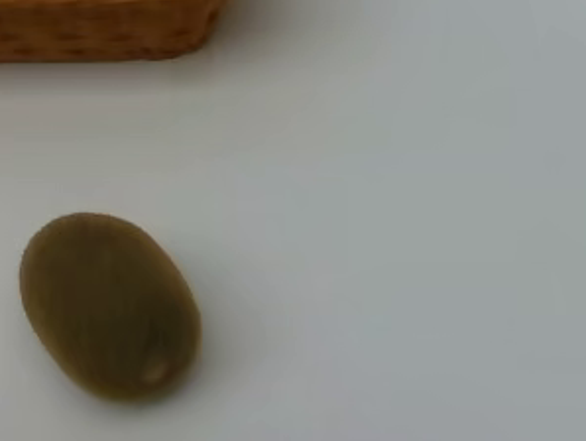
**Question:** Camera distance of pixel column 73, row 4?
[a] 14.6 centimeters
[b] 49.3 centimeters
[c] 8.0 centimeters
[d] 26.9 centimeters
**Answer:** [b] 49.3 centimeters

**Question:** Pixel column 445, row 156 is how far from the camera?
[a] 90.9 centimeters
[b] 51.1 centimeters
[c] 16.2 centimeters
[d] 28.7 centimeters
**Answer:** [b] 51.1 centimeters

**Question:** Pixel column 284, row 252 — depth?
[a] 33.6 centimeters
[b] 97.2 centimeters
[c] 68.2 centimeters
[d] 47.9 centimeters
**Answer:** [d] 47.9 centimeters

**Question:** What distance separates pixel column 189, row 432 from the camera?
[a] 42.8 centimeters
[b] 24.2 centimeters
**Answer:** [a] 42.8 centimeters

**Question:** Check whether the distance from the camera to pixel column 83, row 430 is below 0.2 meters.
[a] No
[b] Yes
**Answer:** [a] No

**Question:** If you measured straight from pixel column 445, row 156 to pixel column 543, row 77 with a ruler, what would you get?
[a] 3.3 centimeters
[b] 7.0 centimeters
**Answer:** [b] 7.0 centimeters

